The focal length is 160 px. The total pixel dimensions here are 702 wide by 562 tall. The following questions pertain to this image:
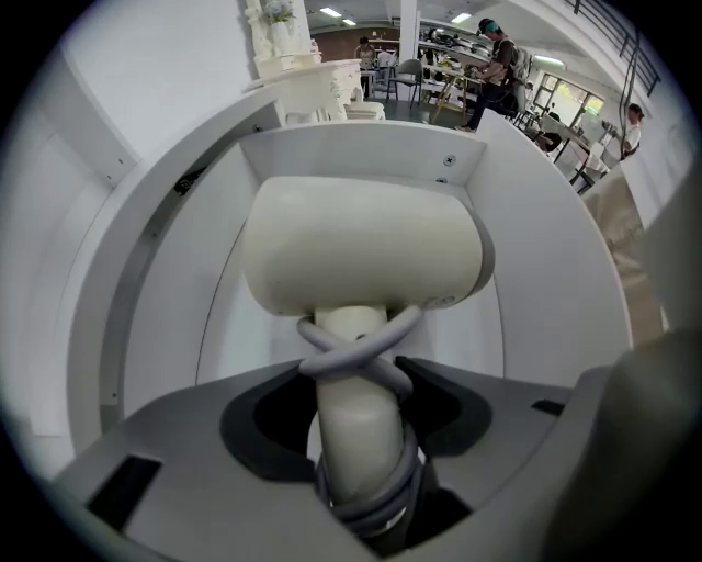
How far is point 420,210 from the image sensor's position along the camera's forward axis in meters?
0.063

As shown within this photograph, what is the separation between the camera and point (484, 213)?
144 millimetres

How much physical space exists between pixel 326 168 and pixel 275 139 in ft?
0.229

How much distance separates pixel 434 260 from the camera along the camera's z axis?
0.065 meters

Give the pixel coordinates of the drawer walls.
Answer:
(544,235)

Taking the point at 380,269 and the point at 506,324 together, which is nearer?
the point at 380,269

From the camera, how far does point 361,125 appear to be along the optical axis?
0.437ft

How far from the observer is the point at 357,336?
6.5 cm

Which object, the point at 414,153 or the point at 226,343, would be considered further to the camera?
the point at 414,153

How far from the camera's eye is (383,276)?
65mm

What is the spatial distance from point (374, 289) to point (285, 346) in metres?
0.101

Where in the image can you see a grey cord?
(355, 355)

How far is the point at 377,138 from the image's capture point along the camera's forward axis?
144 mm

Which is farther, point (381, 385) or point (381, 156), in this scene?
point (381, 156)

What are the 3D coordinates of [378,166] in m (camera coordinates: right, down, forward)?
(0.029, -0.135, 0.173)

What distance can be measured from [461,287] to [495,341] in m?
0.090

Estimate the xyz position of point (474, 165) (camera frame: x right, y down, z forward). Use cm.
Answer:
(14.2, -13.5, 14.6)

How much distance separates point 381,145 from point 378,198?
0.146 m

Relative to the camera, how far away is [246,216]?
18.6cm
